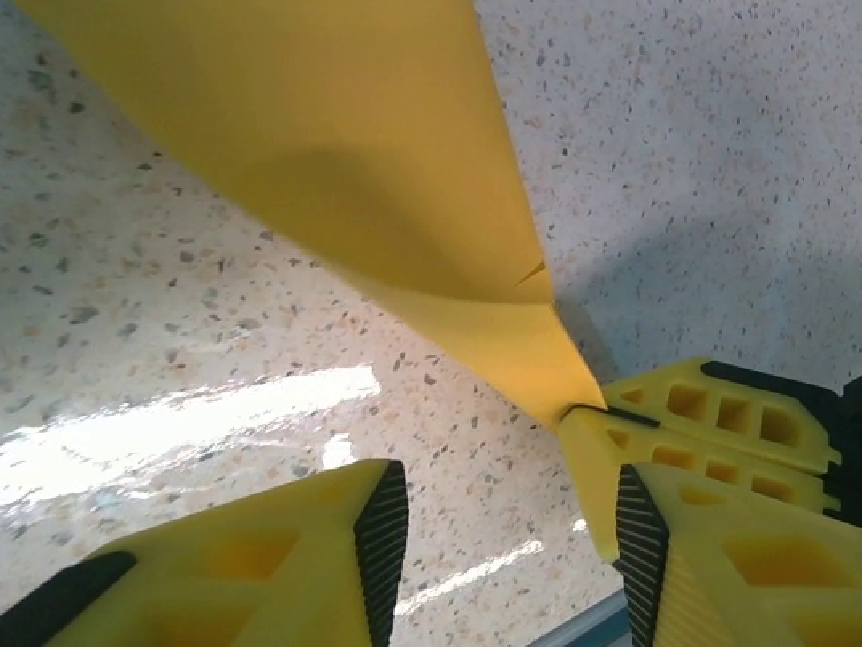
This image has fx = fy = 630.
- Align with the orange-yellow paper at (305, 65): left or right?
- It's left for the orange-yellow paper at (305, 65).
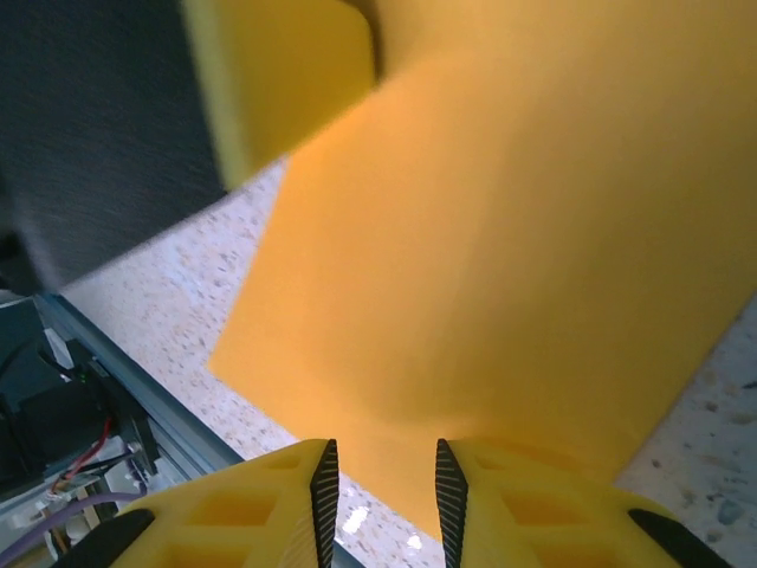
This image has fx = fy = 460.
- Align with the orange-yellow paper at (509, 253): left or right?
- It's right for the orange-yellow paper at (509, 253).
